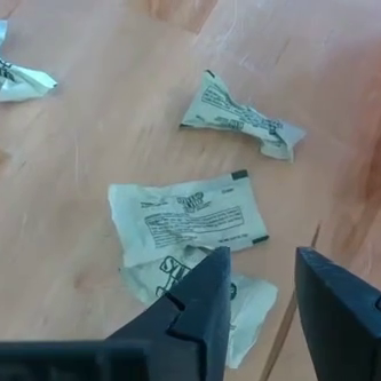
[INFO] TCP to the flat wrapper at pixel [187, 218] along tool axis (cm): 4.1
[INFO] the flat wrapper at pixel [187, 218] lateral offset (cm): 3.0 to the left
